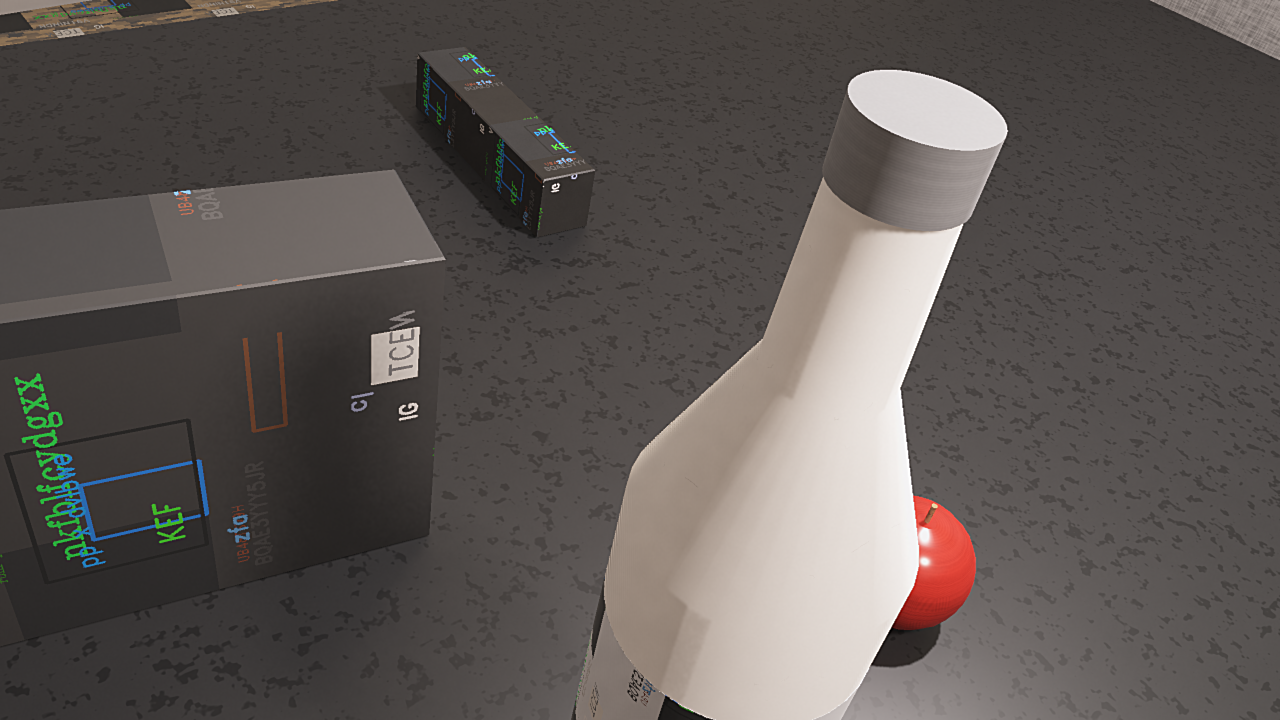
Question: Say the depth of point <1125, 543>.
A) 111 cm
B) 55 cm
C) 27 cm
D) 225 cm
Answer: B) 55 cm

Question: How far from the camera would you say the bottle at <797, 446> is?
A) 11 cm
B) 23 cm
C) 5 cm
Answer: B) 23 cm

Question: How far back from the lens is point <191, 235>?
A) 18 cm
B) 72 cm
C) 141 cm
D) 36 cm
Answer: D) 36 cm

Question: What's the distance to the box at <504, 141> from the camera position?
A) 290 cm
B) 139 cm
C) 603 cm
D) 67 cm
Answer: D) 67 cm

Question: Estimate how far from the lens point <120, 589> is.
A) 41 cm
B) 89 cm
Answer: A) 41 cm

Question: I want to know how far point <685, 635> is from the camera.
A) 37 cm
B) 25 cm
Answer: B) 25 cm

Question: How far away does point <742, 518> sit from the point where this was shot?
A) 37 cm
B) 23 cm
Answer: B) 23 cm

